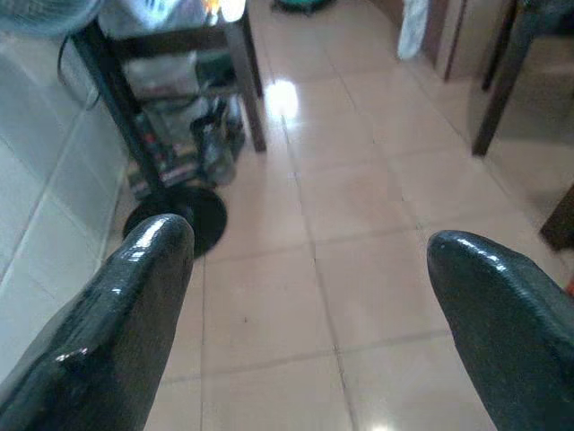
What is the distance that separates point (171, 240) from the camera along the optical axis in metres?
0.086

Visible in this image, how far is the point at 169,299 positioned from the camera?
0.272 feet

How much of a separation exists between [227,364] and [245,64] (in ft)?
2.472

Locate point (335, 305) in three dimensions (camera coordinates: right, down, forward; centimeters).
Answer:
(10.8, 21.3, 86.1)

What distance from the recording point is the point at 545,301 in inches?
2.54

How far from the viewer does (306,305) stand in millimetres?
868

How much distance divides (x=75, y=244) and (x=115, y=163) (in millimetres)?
355

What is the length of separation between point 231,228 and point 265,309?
26.3 cm

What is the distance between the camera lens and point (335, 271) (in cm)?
91.0

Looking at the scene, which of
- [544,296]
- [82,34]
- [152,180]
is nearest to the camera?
[544,296]

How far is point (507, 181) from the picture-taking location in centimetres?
104.0

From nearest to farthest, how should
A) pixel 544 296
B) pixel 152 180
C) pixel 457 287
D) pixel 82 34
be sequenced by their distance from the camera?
pixel 544 296 → pixel 457 287 → pixel 82 34 → pixel 152 180

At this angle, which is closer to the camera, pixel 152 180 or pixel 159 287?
pixel 159 287

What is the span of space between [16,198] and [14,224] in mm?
53

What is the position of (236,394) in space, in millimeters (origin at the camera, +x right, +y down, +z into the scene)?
(-112, 376, 767)

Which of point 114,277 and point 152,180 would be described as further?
point 152,180

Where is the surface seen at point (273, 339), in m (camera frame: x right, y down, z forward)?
(-0.037, 0.282, 0.829)

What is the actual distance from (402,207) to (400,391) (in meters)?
0.476

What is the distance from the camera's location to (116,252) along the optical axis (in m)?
0.080

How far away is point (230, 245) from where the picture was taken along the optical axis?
3.235 feet

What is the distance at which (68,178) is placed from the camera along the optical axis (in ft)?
2.834

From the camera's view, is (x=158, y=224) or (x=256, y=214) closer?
(x=158, y=224)

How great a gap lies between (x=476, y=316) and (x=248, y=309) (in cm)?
83.2
